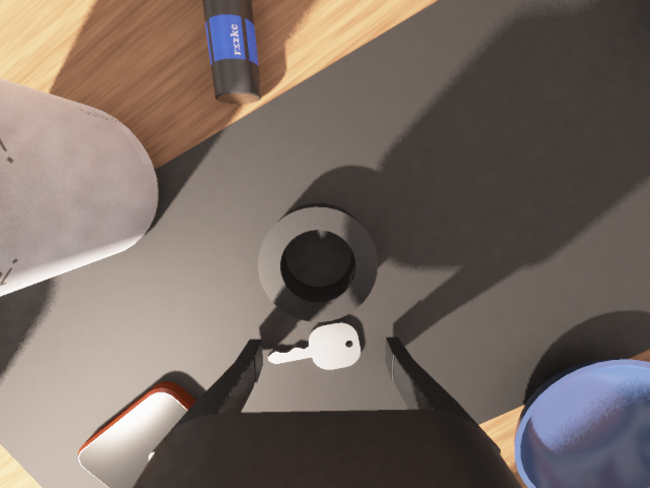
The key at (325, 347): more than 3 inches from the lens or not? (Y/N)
Y
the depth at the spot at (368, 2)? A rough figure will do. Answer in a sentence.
I'd estimate 5 inches.
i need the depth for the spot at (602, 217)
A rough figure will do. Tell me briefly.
6 inches.
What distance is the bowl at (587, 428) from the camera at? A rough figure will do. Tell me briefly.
Roughly 6 inches.
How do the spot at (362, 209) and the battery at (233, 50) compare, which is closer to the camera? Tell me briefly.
The battery at (233, 50), it seems.
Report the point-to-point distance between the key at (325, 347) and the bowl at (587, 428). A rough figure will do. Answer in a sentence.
It's about 6 inches.
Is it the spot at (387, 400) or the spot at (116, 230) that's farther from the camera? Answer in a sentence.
The farther one is the spot at (387, 400).
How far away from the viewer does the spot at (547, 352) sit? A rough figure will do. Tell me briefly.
6 inches from the camera.
